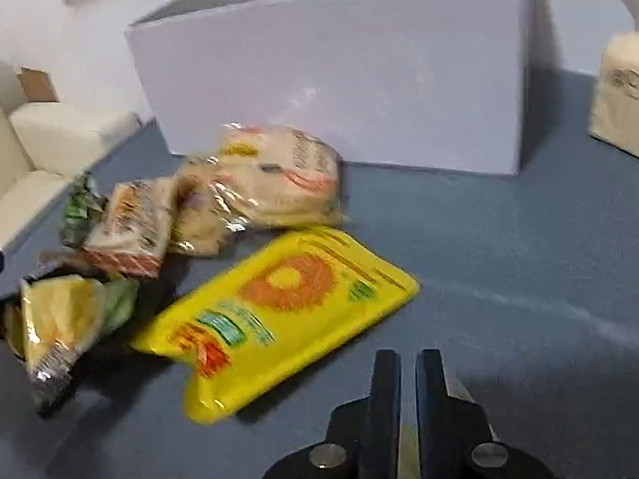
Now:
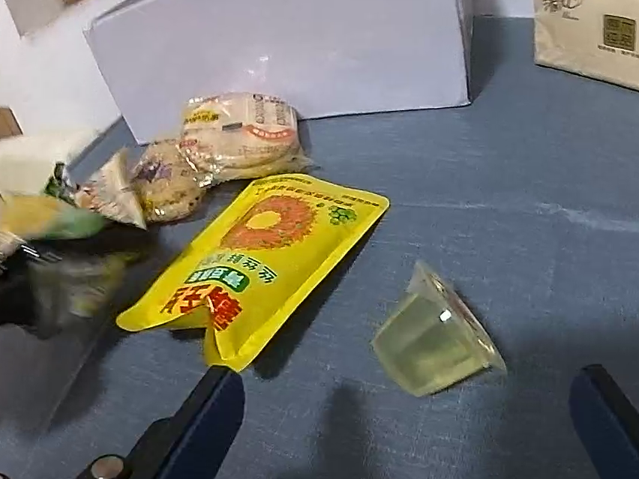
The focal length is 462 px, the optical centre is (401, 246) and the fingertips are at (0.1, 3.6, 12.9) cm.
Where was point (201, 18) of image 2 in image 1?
[250, 41]
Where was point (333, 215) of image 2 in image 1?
[352, 289]
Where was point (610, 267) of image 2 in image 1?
[626, 386]
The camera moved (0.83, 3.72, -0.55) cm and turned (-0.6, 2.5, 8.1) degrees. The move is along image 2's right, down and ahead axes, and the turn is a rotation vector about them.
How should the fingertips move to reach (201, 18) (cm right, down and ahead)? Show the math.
In image 1: (250, 41)
Lens distortion: too large to triangulate
Estimated depth ≈ 26.0 cm
Right of the camera ≈ -13.4 cm
Down from the camera ≈ -15.2 cm
From the fingertips = (right, down, depth) − fingertips = (-13.4, -15.2, 26.0) − (0.1, 3.6, 12.9) = (-13.5, -18.8, 13.1) cm
Between the fingers? no
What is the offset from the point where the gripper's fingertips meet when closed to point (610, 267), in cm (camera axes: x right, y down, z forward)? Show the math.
In image 1: (626, 386)
Lens distortion: too large to triangulate
Estimated depth ≈ 18.4 cm
Right of the camera ≈ 9.0 cm
Down from the camera ≈ 0.9 cm
From the fingertips = (right, down, depth) − fingertips = (9.0, 0.9, 18.4) − (0.1, 3.6, 12.9) = (8.9, -2.7, 5.5) cm
Between the fingers? no
